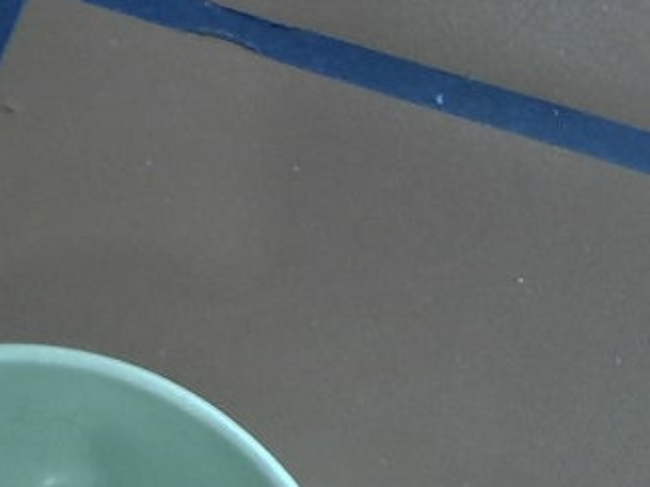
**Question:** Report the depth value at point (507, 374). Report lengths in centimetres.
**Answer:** 21.2 centimetres

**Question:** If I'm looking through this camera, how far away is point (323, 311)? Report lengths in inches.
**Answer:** 8.5 inches

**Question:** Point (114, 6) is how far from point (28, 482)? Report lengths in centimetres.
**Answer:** 11.8 centimetres

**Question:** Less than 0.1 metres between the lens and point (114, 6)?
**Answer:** No

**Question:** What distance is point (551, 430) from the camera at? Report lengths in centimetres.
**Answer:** 20.9 centimetres

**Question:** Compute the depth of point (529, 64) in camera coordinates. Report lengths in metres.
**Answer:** 0.225 metres

